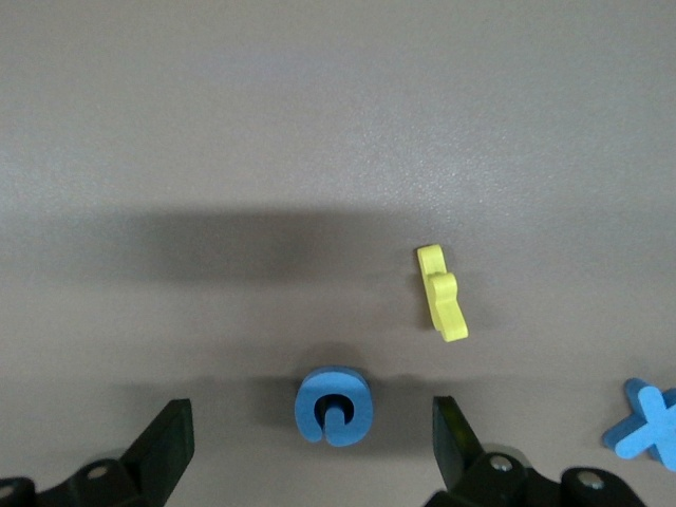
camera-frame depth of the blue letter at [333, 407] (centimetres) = 16
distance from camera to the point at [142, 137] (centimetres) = 16
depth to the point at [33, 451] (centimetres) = 17
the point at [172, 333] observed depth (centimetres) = 17
